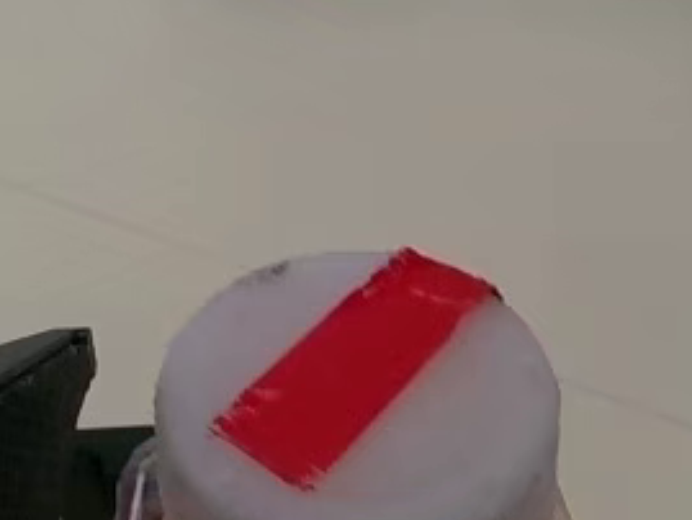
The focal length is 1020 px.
So how far away from us is the spot at x=219, y=377 in this picture?
1. 9.4 cm 2. 2.5 cm 3. 4.8 cm 4. 18.5 cm
1. 9.4 cm
Report the depth value at the spot at x=271, y=351.
1. 6.6 cm 2. 14.0 cm 3. 9.6 cm
3. 9.6 cm
The spot at x=309, y=379 and the spot at x=47, y=441: distance?
1. 2.4 cm 2. 1.1 cm
1. 2.4 cm
